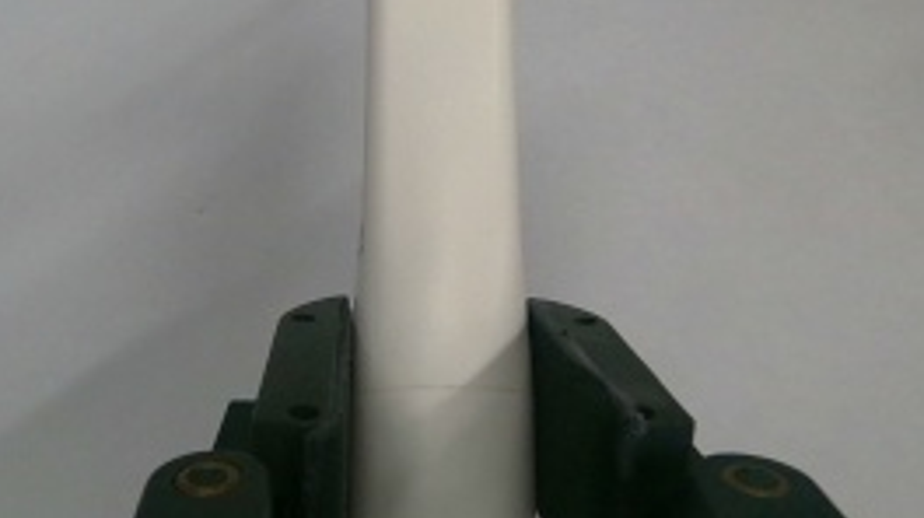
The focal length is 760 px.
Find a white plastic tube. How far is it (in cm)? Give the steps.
Position in the image: (442, 453)
Edges: (362, 243), (519, 243)
Size in the image = 519 - 362 = 157 px
Real size ≈ 1.8 cm
Depth = focal length · real size / size in the image = 760 · 1.8 / 157 = 8.7 cm
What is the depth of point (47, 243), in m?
0.14
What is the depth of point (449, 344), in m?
0.08
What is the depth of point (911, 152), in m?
0.18
